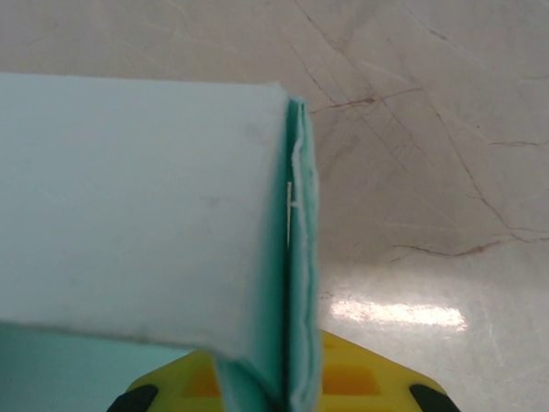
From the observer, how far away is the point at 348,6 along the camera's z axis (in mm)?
99

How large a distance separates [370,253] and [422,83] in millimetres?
52

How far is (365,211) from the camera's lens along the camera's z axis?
112 millimetres

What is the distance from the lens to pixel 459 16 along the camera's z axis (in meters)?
0.093

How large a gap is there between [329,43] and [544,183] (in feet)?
0.231

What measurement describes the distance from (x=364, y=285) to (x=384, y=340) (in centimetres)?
2.1

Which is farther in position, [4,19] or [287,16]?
[4,19]

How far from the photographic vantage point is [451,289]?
0.365 feet

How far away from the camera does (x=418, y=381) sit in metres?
0.063

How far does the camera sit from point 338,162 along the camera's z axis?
110 millimetres

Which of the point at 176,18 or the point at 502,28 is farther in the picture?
the point at 176,18

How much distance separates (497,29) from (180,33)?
8.9cm

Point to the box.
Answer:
(122,198)

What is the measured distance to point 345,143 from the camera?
0.356 ft

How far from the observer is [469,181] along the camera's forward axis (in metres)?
0.103

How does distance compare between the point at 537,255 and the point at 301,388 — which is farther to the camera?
the point at 537,255

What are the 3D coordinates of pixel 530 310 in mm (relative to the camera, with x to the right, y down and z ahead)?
(76, 31, 107)

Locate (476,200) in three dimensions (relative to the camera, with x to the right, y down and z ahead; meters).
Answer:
(0.058, -0.001, 0.103)
